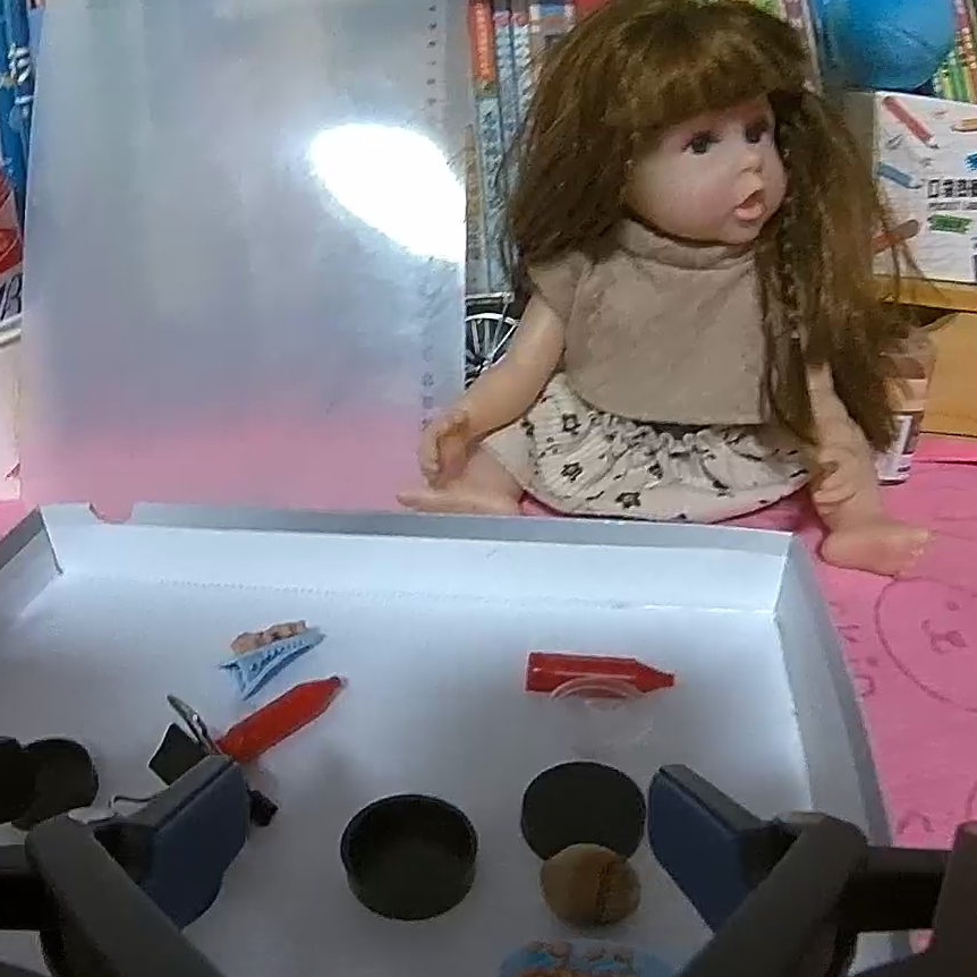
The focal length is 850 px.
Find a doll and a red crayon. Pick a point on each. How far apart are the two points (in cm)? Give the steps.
Doll: pixel (701, 356), depth: about 33.2 cm
Red crayon: pixel (550, 672), depth: about 26.2 cm
Difference in the image plane: about 14.0 cm
Depth difference = 33.2 - 26.2 = 7.0 cm
Total distance = sqrt(difference in the image plane^2 + depth difference^2) = sqrt(14.0^2 + 7.0^2) = 15.7 cm
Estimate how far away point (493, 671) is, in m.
0.271
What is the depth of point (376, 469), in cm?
37.4
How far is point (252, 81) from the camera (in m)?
0.353
